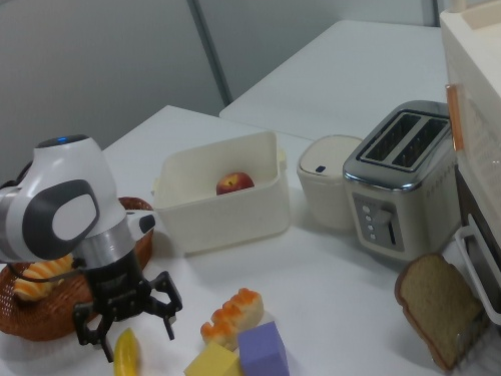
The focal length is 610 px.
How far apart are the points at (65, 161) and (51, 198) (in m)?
0.061
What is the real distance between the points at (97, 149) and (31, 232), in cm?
15.1
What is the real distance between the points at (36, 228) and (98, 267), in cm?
15.5
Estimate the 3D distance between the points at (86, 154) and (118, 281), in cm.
18.8
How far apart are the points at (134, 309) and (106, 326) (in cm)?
4.4
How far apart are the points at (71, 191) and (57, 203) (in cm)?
2.9
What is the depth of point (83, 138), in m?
0.807
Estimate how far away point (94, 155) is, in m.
0.812
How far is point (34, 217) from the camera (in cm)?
71.4
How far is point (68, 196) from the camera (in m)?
0.748
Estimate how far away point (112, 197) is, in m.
0.837
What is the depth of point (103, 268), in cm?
85.3
